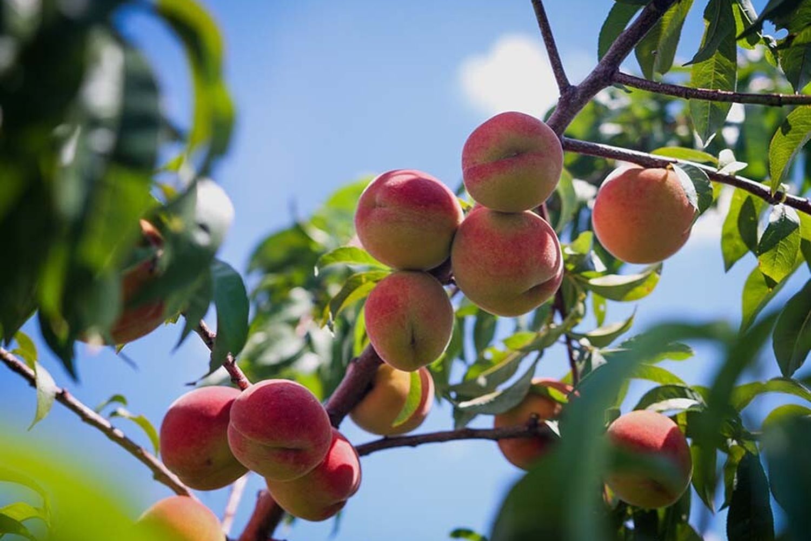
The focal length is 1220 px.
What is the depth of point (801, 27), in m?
0.75
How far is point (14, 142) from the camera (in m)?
0.47
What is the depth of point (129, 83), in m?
0.48
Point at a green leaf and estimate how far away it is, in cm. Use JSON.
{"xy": [713, 80], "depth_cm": 80.7}
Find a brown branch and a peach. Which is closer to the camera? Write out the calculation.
Brown branch: at (456, 435), depth ≈ 82.6 cm
Peach: at (506, 261), depth ≈ 74.9 cm
Comparison: 74.9 < 82.6
Closer to the camera: peach
